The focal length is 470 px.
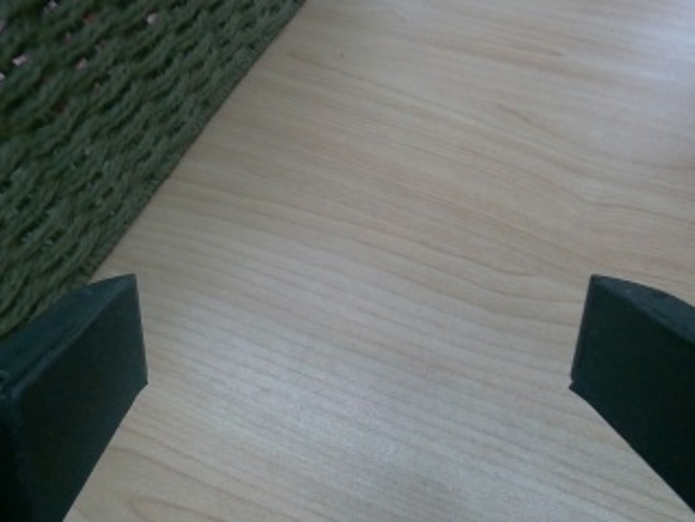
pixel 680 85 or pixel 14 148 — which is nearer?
pixel 14 148

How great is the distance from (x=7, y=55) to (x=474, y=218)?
17.3 centimetres

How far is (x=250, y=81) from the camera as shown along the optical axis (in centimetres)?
24.7

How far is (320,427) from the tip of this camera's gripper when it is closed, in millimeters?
68

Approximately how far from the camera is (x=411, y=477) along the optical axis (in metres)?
0.152

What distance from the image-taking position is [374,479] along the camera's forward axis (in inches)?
5.95

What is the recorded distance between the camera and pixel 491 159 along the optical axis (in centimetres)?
22.6

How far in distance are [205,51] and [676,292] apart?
219 millimetres

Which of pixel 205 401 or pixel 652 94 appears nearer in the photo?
pixel 205 401

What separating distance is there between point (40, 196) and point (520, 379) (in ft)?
0.564

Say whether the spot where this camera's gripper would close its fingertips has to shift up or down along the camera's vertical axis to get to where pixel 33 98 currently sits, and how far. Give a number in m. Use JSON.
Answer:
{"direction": "up", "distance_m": 0.053}

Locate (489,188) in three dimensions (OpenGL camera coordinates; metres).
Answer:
(0.063, 0.033, -0.216)

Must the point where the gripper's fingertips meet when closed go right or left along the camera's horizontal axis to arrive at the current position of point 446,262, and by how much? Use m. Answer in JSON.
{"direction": "right", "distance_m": 0.038}

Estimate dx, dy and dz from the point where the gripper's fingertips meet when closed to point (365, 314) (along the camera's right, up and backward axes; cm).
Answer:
(0.5, -1.4, -6.8)

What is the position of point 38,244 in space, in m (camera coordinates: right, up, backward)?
(-0.102, 0.005, -0.148)

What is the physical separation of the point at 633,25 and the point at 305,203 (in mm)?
235

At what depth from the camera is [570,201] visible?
0.705ft

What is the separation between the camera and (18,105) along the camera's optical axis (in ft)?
0.409

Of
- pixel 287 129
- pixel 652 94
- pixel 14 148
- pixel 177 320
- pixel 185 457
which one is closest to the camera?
pixel 14 148

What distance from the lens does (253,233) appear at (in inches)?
7.76

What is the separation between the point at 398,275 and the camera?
19.1 centimetres

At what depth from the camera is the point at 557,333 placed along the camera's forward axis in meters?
0.181

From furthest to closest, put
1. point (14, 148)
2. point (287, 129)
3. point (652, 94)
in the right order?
point (652, 94), point (287, 129), point (14, 148)

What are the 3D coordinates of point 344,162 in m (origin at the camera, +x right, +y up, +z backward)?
(-0.002, 0.046, -0.221)

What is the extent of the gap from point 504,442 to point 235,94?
20.1 centimetres

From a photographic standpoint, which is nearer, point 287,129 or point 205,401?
point 205,401
